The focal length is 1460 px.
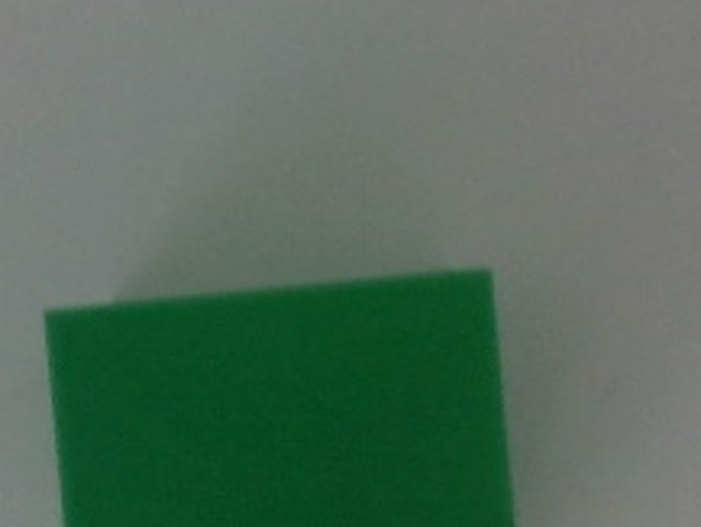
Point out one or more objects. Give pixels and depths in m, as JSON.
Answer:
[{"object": "green cube", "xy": [285, 512], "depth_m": 0.155}]

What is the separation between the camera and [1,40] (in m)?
0.207

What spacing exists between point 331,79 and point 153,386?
0.227 feet

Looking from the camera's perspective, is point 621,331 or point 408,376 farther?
point 621,331

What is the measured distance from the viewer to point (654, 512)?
0.208 m

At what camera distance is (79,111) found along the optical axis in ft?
0.678

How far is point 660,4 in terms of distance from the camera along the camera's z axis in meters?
0.211

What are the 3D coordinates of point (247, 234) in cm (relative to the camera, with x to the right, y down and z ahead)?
(-1.5, -0.4, 20.7)

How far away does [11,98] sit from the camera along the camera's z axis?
206 millimetres

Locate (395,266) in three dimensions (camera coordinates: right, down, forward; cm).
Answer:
(0.6, 0.0, 20.8)

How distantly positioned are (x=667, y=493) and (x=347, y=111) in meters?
0.070

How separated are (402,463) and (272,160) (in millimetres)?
65

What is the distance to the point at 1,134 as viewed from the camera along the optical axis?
20.6 centimetres

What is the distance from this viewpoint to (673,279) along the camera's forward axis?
20.9 cm

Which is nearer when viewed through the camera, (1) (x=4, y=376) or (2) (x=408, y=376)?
(2) (x=408, y=376)

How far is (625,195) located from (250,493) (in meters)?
0.081

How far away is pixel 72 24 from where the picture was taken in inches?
8.15
